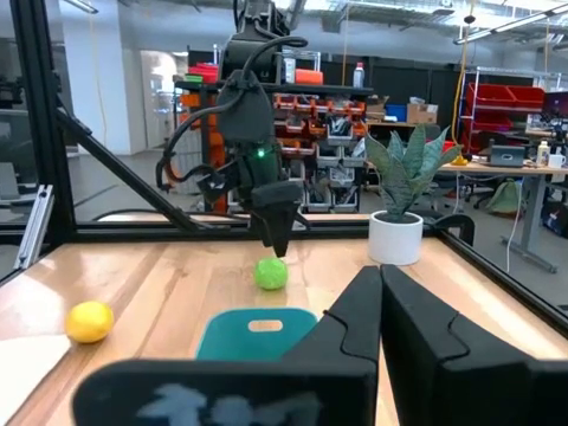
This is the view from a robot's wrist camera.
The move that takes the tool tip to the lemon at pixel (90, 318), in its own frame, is 27 cm to the left, 19 cm down and 24 cm forward.
